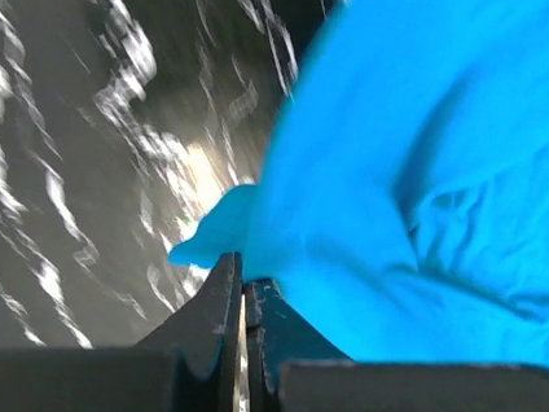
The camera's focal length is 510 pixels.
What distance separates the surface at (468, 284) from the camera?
It's about 371 millimeters away.

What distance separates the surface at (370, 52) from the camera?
It's about 323 millimeters away.

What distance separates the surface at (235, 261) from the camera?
It's about 133 millimeters away.

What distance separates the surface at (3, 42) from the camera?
It's about 347 millimeters away.

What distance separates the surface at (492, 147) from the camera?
It's about 345 millimeters away.

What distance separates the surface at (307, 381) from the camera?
It's about 35 millimeters away.

